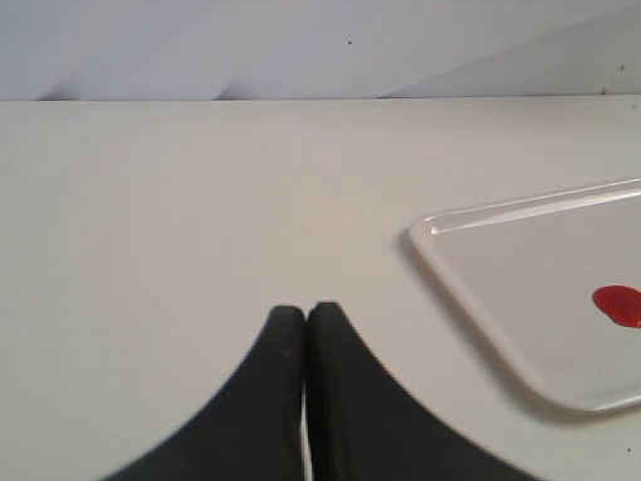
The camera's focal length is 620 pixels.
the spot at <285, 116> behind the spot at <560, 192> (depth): 5.7 inches
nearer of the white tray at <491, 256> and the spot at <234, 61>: The white tray at <491, 256>
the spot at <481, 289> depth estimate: 16.0 inches
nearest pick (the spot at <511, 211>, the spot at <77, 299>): The spot at <77, 299>
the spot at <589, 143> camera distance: 22.4 inches
